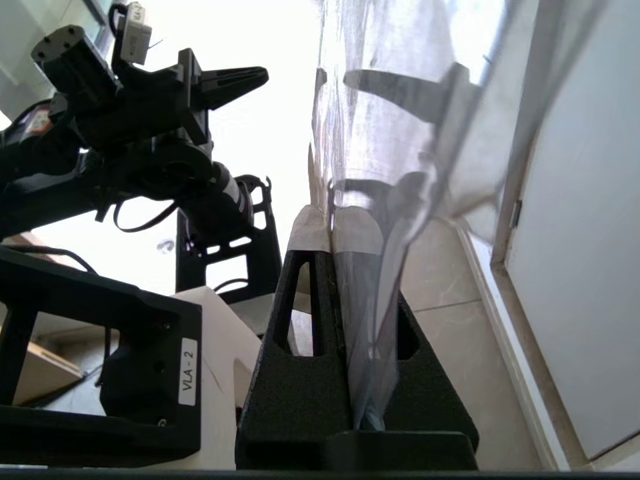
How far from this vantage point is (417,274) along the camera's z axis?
1531mm

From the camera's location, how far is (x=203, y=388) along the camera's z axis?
0.755 feet

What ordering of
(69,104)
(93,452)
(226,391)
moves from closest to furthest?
(93,452) < (226,391) < (69,104)

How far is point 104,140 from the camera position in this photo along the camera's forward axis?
15.57 inches

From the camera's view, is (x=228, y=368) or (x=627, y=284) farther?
(x=627, y=284)

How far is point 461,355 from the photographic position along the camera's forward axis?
4.418ft

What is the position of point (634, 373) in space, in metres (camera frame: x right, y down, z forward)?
(0.451, 0.192, 0.641)

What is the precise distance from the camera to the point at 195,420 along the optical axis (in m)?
0.216

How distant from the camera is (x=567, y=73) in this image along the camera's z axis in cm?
63.4

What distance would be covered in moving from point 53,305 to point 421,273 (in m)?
1.414

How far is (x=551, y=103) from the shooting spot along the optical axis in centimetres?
69.9

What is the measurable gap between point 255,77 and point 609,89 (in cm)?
44.1

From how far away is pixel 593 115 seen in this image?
1.956ft

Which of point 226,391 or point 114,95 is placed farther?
point 114,95

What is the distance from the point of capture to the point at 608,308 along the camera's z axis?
668 mm

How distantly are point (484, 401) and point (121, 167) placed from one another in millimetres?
1198

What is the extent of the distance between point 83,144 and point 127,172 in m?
0.049

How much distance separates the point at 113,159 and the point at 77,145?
3.5 centimetres

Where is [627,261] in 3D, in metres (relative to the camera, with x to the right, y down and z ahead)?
(0.409, 0.028, 0.596)

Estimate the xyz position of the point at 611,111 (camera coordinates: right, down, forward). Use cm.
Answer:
(36.2, -16.0, 55.3)

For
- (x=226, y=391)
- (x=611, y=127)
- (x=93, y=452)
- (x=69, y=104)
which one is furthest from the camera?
(x=611, y=127)

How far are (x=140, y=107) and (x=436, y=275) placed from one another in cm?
128.8

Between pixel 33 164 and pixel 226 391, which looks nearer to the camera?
pixel 226 391
